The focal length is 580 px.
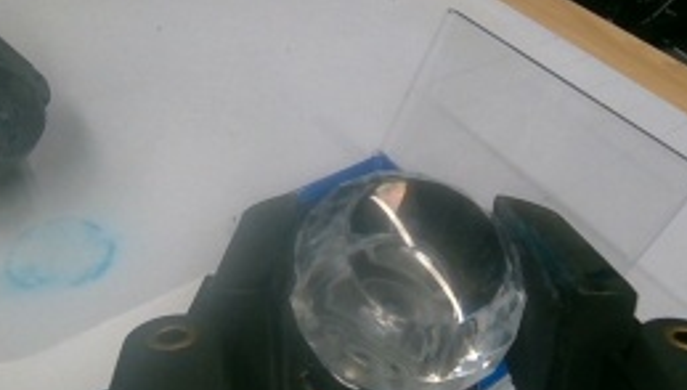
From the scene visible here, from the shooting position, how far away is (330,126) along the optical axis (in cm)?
35.7

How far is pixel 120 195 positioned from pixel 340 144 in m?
0.126

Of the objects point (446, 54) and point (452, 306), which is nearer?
point (452, 306)

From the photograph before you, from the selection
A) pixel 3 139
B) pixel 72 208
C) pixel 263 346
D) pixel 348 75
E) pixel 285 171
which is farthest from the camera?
pixel 348 75

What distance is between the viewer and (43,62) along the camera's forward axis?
0.381m

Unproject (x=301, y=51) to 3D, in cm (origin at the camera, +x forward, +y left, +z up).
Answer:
(41.5, 3.0, 10.1)

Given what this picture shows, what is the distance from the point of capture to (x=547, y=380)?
0.264ft

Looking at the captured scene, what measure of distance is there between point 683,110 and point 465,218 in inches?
16.41

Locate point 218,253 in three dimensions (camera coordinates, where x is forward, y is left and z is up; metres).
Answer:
(0.278, 0.060, -0.029)

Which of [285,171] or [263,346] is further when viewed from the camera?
[285,171]

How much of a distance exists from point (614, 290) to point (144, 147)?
298 millimetres

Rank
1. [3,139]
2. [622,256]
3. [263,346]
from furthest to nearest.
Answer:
[3,139]
[622,256]
[263,346]

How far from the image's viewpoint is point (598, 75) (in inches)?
16.67

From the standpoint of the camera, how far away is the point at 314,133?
35.0 centimetres

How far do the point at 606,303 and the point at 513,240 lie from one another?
0.070ft

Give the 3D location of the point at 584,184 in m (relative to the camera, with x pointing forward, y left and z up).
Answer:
(0.245, -0.103, 0.004)

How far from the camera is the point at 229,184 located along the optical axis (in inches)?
12.34

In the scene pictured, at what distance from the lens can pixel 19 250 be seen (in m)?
0.271

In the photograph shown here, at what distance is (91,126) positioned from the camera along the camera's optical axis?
34.0 cm

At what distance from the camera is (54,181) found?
30.5cm

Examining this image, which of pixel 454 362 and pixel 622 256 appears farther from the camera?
pixel 622 256

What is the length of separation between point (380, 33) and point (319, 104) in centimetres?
10.6

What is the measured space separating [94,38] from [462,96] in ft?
0.884
